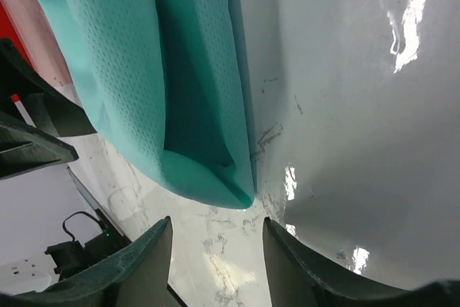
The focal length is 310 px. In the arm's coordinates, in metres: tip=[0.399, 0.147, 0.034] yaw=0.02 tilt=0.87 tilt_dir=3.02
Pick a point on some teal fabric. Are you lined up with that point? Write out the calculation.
Teal fabric: at (151, 57)
Spot straight below the gripper: (243, 208)
Offset right in the image ~ -0.020 m
Offset up in the image ~ 0.077 m
Image right, in the arm's axes = (cos(yaw), sin(yaw)) = (cos(0.02), sin(0.02)) = (1.000, 0.020)
Image up, in the arm's axes = (-sin(yaw), cos(yaw)) = (-0.020, 1.000)
Move = offset right * image right + offset up * image up = -0.020 * (1.000, 0.020) + 0.077 * (-0.020, 1.000) = (-0.022, 0.077) m
New position = tip + move = (0.399, 0.147) + (-0.022, 0.077) = (0.377, 0.224) m
Length of the move = sqrt((-0.022)**2 + 0.077**2) = 0.080 m
Lined up (within 0.02 m)? 0.080 >= 0.02, so no
